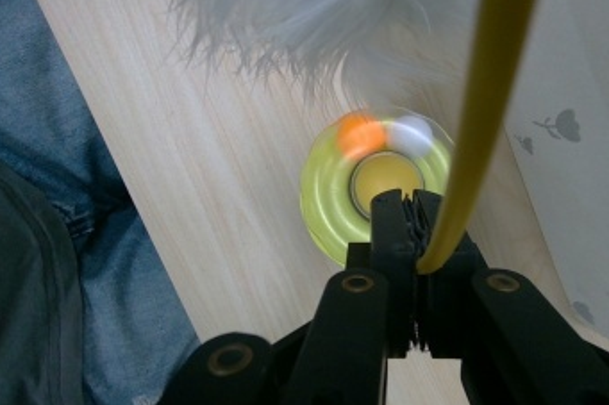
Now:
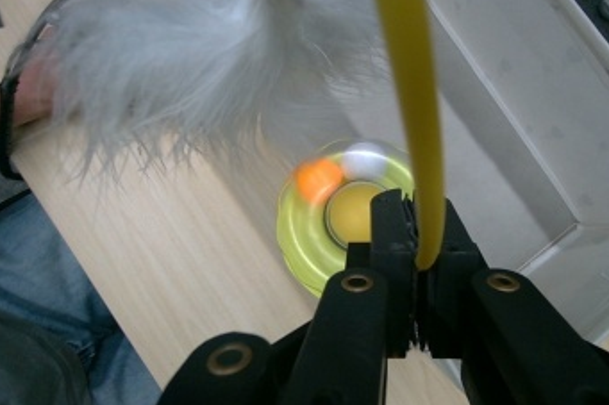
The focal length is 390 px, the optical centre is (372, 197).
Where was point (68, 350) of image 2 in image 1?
[53, 216]
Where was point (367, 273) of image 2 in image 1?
on the gripper
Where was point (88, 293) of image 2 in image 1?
[90, 138]
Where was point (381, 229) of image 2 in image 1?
on the gripper
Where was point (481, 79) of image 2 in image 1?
out of view
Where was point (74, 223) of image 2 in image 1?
[74, 15]
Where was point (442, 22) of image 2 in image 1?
out of view
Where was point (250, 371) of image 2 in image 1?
on the gripper
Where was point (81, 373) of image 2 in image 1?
[68, 254]
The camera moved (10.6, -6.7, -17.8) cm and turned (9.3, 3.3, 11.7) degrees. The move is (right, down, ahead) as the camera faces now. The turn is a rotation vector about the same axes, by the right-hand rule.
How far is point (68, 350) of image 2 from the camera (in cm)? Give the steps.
Match in image 1: (53, 216)
Lens distortion: small
Corrected for the turn = (53, 216) rotated by (-9.3, -3.3, -11.7) degrees = (19, 356)
Parallax in x = 19 - 68 = -49 px
Pixels from centre = 19 - 372 = -353 px
Depth = (focal length · move right - pixels from centre · move ahead) / parallax = (390 · 10.6 - (-353) · (-17.8)) / (-49) = (4134 - 6283.4) / (-49) = -2149.4 / (-49) = 43.9 cm
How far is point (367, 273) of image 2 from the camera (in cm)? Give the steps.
Match in image 1: it moves with the camera, so can't triangulate
Depth by eye ≈ 7.8 cm
